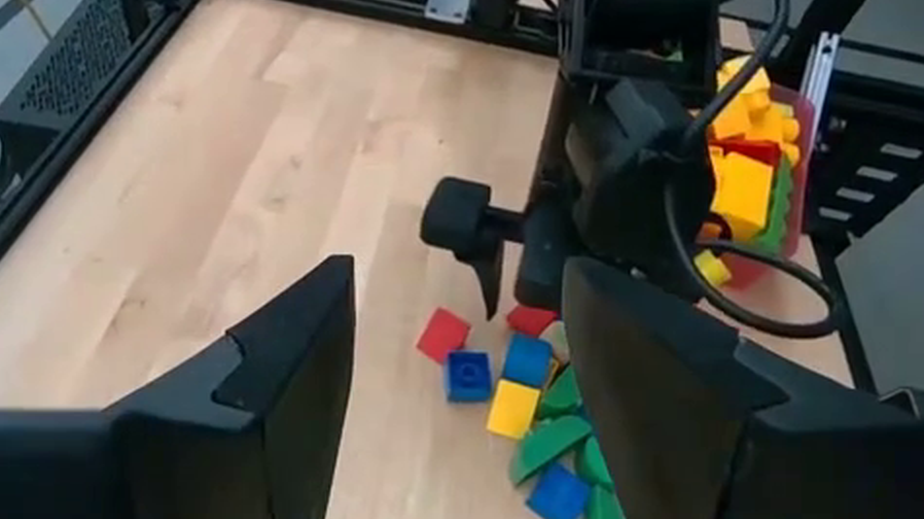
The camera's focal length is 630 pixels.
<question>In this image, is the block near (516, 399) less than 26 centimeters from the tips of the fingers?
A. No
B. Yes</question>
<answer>A</answer>
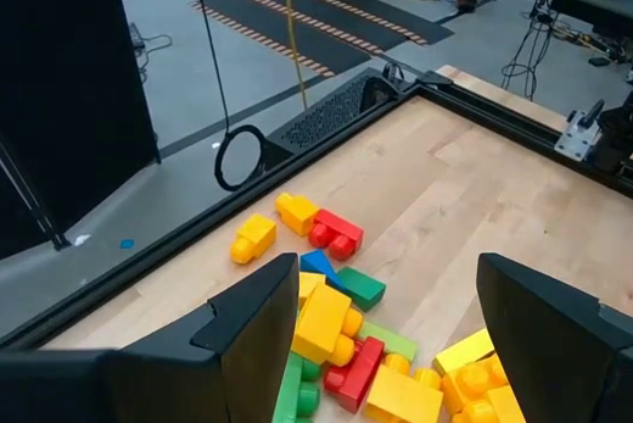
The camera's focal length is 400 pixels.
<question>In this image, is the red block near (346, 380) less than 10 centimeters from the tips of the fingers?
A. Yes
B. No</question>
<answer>B</answer>
